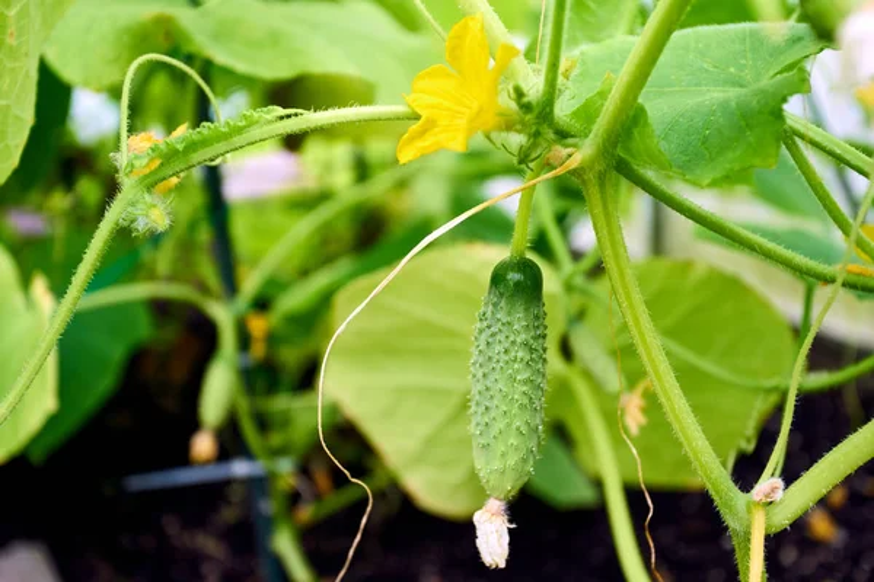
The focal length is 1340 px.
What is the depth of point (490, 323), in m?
0.430
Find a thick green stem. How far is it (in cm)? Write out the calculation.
Position in the image: (656, 352)
Edge pixels: (580, 172), (734, 527)
Span in the image = √((734 − 580)² + (527 − 172)²) = 387 px
True span ≈ 12.0 cm
Depth = focal length × true span / span in the image = 1340 × 12.0 / 387 = 41.6 cm
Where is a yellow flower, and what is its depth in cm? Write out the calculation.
Position in the image: (458, 93)
Edge pixels: (405, 162), (484, 25)
Span in the image = √((484 − 405)² + (162 − 25)²) = 158 px
True span ≈ 4.6 cm
Depth = focal length × true span / span in the image = 1340 × 4.6 / 158 = 39.0 cm
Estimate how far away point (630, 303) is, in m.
0.417
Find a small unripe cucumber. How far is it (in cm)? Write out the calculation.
Position in the image: (509, 379)
Edge pixels: (500, 498), (514, 259)
Span in the image = √((514 − 500)² + (498 − 259)²) = 239 px
True span ≈ 7.5 cm
Depth = focal length × true span / span in the image = 1340 × 7.5 / 239 = 42.1 cm
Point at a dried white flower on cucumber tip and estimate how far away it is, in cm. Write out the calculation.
Position in the image: (493, 533)
Edge pixels: (491, 498), (494, 566)
Span in the image = √((494 − 491)² + (566 − 498)²) = 68 px
True span ≈ 2.0 cm
Depth = focal length × true span / span in the image = 1340 × 2.0 / 68 = 39.4 cm
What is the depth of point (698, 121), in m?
0.440
